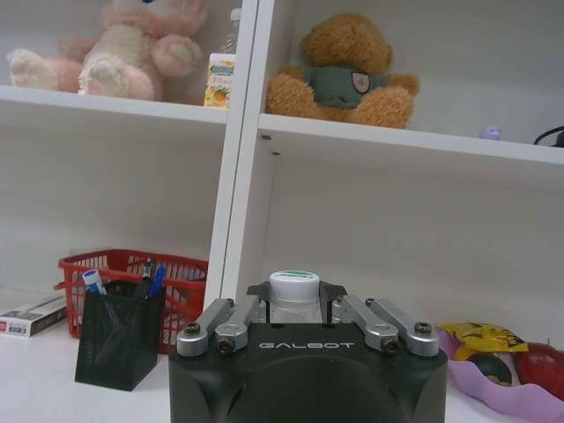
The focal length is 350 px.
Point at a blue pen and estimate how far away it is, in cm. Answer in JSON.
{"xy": [159, 275], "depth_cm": 44.3}
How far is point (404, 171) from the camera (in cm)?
58.8
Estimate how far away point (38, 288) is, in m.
0.69
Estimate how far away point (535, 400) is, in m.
0.43
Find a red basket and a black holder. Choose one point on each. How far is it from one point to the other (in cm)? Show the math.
Red basket: at (181, 313), depth ≈ 48.4 cm
Black holder: at (118, 347), depth ≈ 39.8 cm
Offset in the image plane ≈ 5.1 cm
Depth offset = 48.4 - 39.8 = 8.6 cm
Distance = √(offset in the image plane² + depth offset²) = √(5.1² + 8.6²) = 10.0 cm
